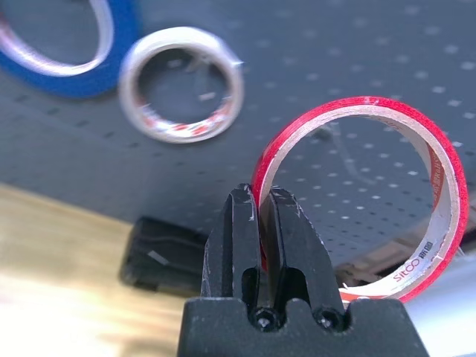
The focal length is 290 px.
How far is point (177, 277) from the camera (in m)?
0.35
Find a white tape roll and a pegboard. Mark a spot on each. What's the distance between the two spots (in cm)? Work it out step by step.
White tape roll: at (192, 40), depth ≈ 19.7 cm
Pegboard: at (358, 178), depth ≈ 32.5 cm
Offset across the image ≈ 19.1 cm
Depth offset = 32.5 - 19.7 = 12.8 cm
Straight-line distance = √(offset across the image² + depth offset²) = √(19.1² + 12.8²) = 23.0 cm
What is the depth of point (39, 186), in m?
0.33
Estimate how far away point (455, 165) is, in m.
0.12
